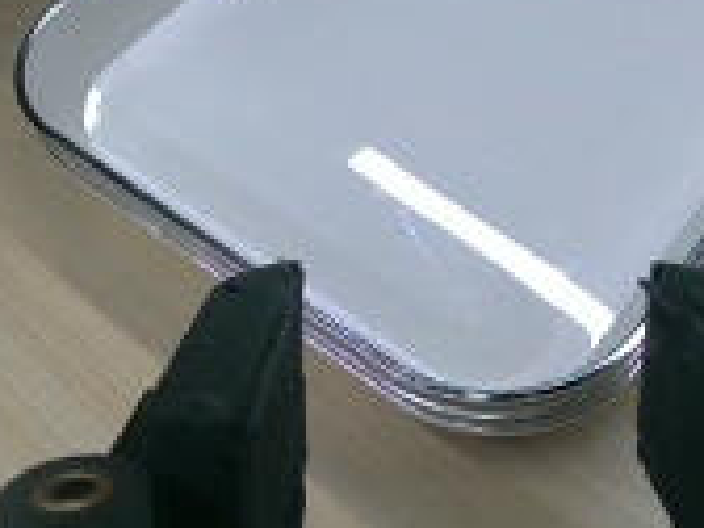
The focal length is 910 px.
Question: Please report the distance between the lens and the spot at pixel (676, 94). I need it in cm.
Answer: The depth is 20.3cm.

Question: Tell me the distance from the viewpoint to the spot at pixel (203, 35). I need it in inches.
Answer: The depth is 9.3in.

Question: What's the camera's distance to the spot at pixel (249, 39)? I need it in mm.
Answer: 235mm or so.

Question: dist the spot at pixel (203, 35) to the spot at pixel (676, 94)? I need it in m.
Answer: Best guess: 0.119m.

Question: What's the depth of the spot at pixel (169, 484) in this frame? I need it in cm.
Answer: Depth: 7.7cm.

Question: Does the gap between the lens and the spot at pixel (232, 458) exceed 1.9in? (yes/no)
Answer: yes

